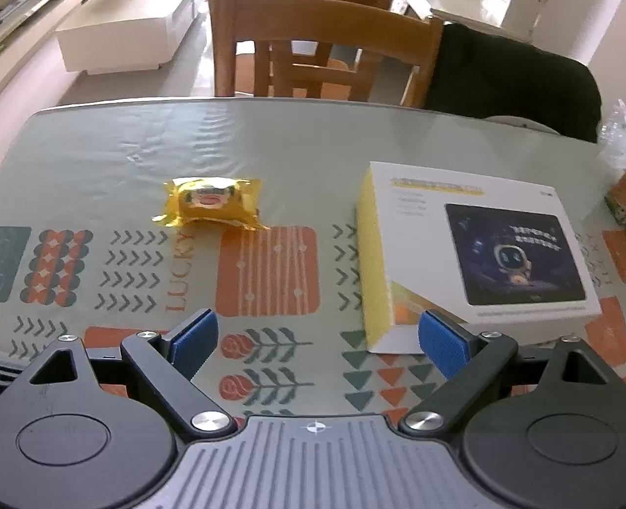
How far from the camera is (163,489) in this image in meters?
0.042

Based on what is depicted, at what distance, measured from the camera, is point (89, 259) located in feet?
1.116

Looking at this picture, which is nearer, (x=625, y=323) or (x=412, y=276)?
(x=412, y=276)

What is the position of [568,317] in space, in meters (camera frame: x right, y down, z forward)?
(0.247, 0.065, 0.292)

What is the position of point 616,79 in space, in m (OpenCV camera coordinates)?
(0.824, -0.456, 0.655)

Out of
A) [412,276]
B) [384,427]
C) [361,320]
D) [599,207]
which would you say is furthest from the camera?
[599,207]

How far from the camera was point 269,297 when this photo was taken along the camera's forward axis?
349mm

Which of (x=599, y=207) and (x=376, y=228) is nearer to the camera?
(x=376, y=228)

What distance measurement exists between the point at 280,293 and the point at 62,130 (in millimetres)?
416

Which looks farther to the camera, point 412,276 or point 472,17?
point 472,17

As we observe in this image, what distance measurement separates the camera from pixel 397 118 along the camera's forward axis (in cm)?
52.2

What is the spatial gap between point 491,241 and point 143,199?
374 mm

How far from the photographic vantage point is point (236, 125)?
1.546 ft

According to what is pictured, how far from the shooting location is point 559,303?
0.299 meters

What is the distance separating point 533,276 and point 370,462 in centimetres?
33.0

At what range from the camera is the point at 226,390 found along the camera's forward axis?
0.976 ft

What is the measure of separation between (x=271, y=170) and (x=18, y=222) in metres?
0.333

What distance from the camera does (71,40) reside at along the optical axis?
141.1 cm

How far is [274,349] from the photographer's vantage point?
32.2 cm

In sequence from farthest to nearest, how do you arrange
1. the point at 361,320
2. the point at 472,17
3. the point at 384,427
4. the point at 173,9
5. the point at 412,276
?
the point at 173,9, the point at 472,17, the point at 361,320, the point at 412,276, the point at 384,427

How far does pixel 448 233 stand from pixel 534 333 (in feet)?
0.450

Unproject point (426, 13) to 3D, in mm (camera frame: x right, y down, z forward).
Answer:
(379, -802, 999)

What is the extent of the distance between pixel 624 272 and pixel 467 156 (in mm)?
323
